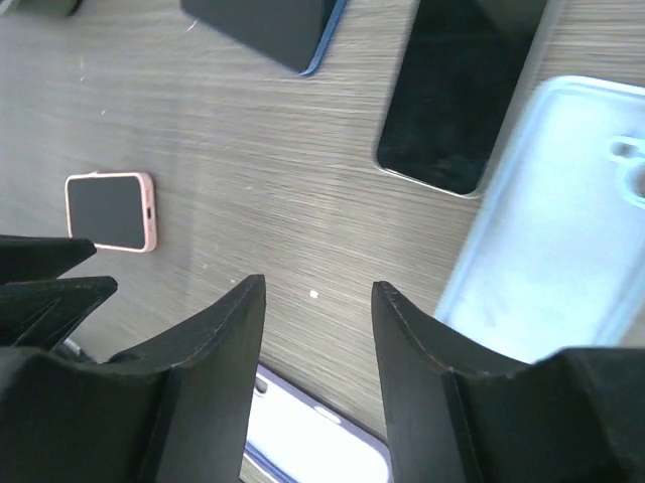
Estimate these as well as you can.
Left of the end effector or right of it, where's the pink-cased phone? Left.
